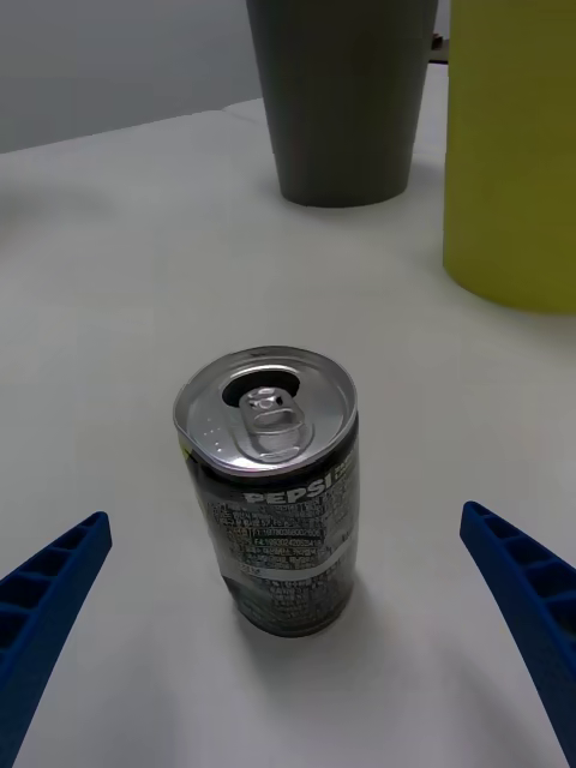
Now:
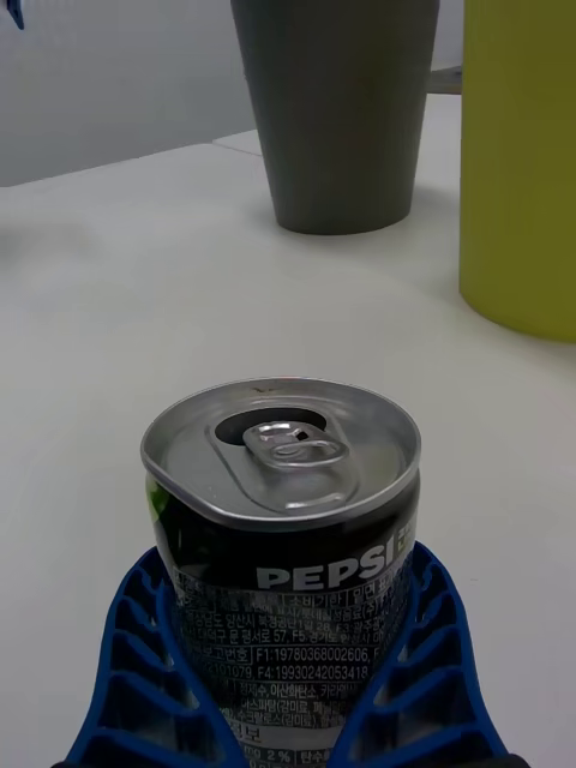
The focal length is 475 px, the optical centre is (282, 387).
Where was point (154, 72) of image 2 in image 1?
[164, 36]
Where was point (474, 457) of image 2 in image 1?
[439, 407]
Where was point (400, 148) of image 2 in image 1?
[398, 126]
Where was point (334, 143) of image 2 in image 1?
[336, 120]
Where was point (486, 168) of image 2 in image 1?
[467, 153]
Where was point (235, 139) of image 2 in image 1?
[244, 107]
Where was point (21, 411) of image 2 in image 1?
[49, 360]
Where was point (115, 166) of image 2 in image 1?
[125, 132]
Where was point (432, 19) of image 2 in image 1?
[433, 1]
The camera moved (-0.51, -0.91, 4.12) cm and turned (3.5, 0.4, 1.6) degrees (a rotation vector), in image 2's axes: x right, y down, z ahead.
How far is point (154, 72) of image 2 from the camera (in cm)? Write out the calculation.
Match in image 1: (164, 36)
Lens distortion: too large to triangulate
Depth ≈ 91.7 cm
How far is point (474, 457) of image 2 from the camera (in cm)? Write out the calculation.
Match in image 1: (439, 407)
Lens distortion: small
Corrected for the turn = (439, 407) rotated by (-3.5, -0.4, -1.6) degrees = (437, 432)
Parallax in x = 437 - 474 = -37 px
Pixels from centre = 437 - 282 = 155 px
Depth = (focal length * move right - pixels from centre * move ahead) / parallax = (475 * (-0.51) - 155 * 4.12) / (-37) = (-242.25 - 638.6) / (-37) = -880.85 / (-37) = 23.8 cm
